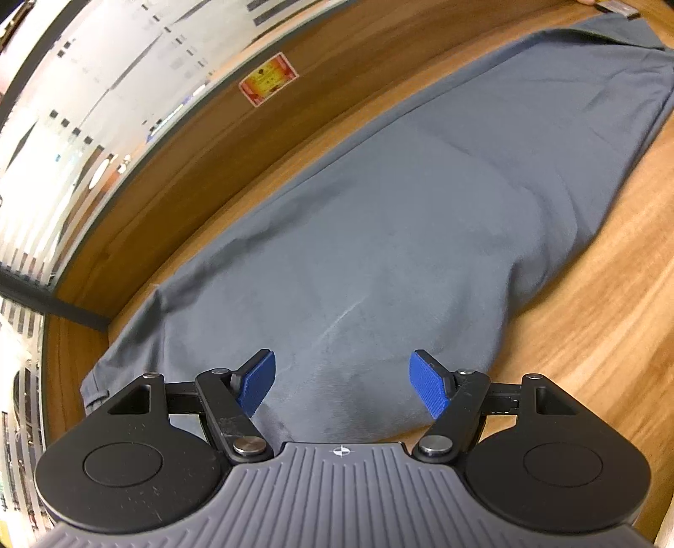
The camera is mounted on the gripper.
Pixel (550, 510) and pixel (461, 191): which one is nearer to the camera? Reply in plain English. Pixel (550, 510).
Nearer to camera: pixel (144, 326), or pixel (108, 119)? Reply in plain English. Pixel (108, 119) is in front.
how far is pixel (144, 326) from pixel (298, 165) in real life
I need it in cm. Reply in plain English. Approximately 28 centimeters.
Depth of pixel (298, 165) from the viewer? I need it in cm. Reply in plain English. Approximately 37 centimeters.
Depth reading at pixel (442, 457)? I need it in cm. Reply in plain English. It's 6 centimeters away.
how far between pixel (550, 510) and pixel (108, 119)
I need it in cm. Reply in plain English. It comes to 45 centimeters.
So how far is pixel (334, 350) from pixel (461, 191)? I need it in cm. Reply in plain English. Roughly 17 centimeters.
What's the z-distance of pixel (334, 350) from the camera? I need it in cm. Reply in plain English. Maybe 24 centimeters.
